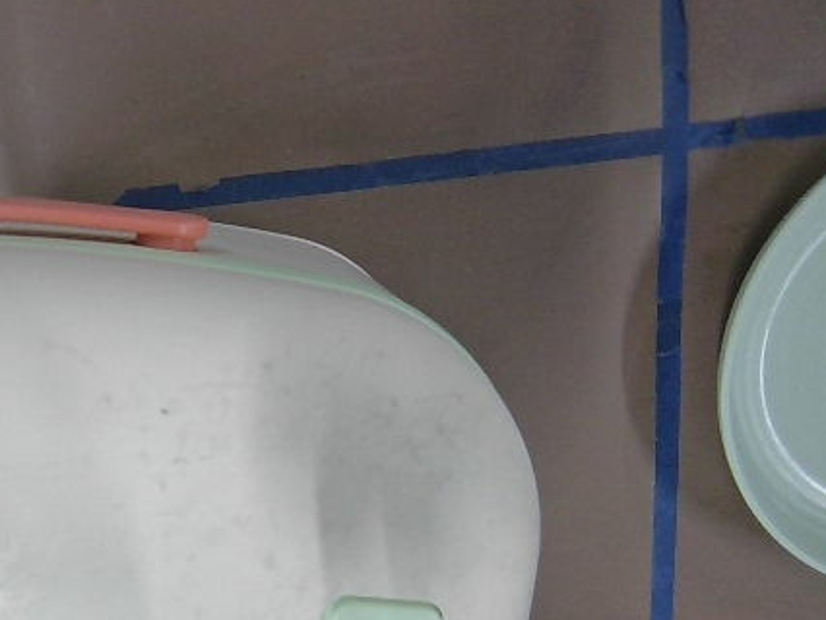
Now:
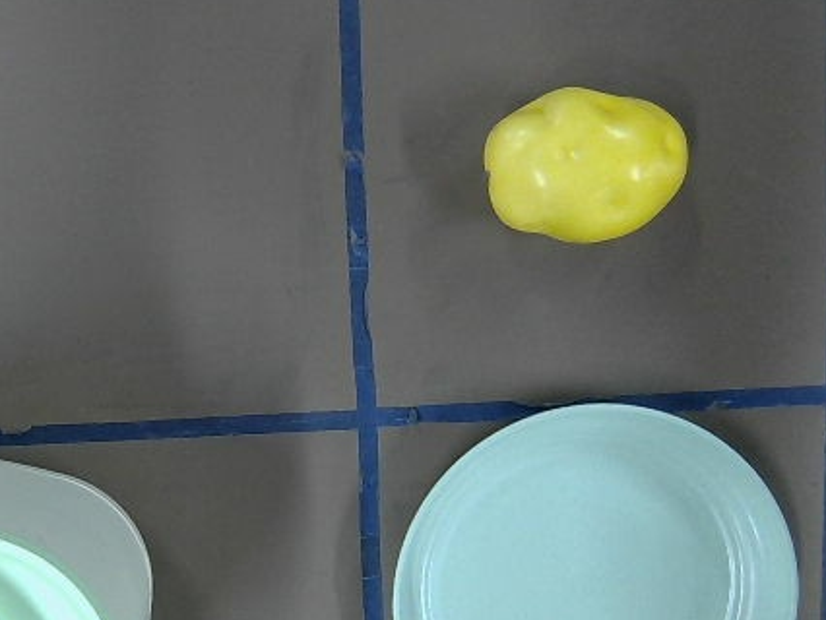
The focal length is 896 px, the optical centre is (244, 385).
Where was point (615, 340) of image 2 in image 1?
out of view
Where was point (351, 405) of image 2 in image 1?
[655, 122]
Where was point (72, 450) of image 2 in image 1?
[278, 208]
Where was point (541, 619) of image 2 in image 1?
out of view
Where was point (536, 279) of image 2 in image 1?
out of view
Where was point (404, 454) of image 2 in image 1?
[722, 186]
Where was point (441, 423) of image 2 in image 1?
[774, 139]
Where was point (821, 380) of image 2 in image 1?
out of view
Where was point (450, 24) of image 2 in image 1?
out of view
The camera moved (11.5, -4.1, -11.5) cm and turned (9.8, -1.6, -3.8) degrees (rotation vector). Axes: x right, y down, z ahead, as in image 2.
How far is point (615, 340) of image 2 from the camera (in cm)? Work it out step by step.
Same point in image 1: out of view, so can't triangulate
Depth by eye ≈ 45.4 cm
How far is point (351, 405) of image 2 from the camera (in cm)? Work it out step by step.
Same point in image 1: (655, 122)
Lens distortion: small
Without the rotation = (655, 122) rotated by (-9.8, 1.6, 3.8) degrees = (683, 307)
Shift in x = 683 − 351 = 332 px
Pixels from centre = 683 − 244 = 439 px
Depth = (focal length × move right − pixels from centre × move ahead) ÷ shift = (896 × 11.5 − 439 × (-11.5)) ÷ 332 = (10304 − (-5048.5)) ÷ 332 = 15352.5 ÷ 332 = 46.2 cm
